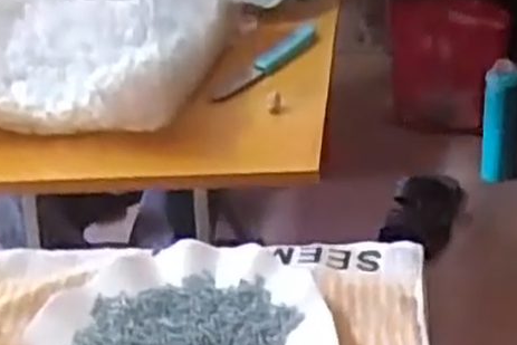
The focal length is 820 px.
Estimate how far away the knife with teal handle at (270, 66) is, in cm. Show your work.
Edge pixels: (213, 102), (316, 26)
Real span: about 13.9 cm
Apparent span = sqrt((316 - 213)^2 + (102 - 26)^2) = 128 px
Depth = focal length * real span / apparent span = 820 * 13.9 / 128 = 89.0 cm
